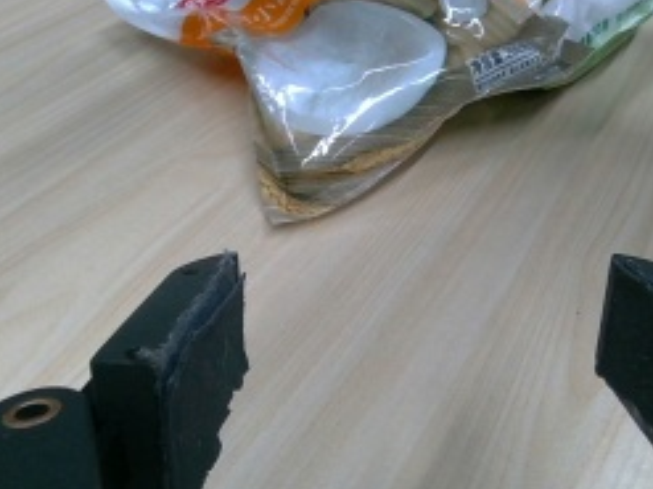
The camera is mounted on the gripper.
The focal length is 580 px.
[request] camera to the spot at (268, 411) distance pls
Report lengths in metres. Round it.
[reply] 0.18 m.
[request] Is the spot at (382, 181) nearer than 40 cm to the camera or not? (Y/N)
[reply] Y.
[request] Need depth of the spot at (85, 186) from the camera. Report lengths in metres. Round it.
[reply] 0.25 m.
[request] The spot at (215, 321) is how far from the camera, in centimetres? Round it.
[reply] 8 cm.
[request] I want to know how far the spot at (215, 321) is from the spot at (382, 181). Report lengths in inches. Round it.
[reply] 7 in.
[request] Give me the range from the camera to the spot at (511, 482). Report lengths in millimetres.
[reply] 159 mm.
